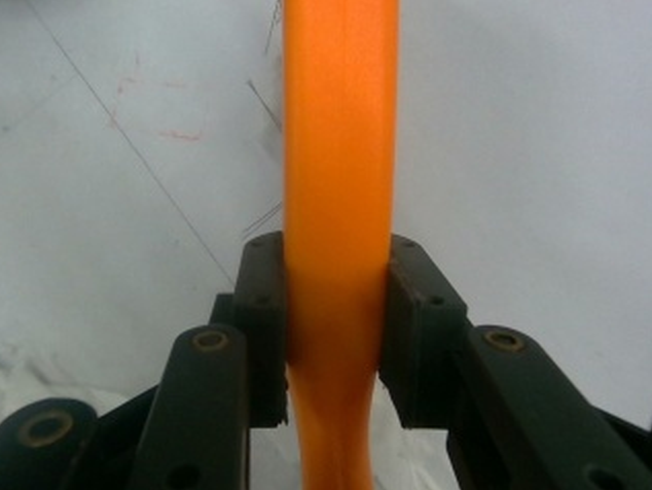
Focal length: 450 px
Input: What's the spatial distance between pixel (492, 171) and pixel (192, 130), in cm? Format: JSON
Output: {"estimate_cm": 11.9}
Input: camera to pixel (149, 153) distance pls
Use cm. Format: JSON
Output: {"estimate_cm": 18.3}
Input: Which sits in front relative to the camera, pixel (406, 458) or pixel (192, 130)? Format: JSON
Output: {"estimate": "pixel (406, 458)"}
